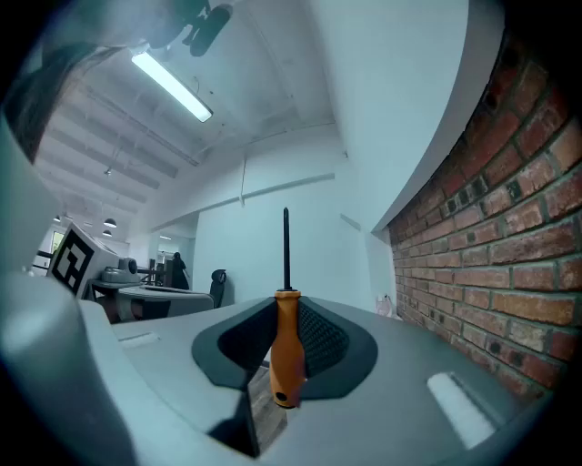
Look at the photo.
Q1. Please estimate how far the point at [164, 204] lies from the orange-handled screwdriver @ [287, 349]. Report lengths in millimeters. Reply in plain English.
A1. Straight line: 4547 millimetres.

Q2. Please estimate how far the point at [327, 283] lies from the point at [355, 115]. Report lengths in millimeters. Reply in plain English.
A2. Straight line: 1380 millimetres.

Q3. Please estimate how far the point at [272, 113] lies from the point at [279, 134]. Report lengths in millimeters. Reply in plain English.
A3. Straight line: 343 millimetres.

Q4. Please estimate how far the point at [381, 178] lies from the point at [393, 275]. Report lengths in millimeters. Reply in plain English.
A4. Straight line: 759 millimetres.

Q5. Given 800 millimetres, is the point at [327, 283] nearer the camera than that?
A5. No.

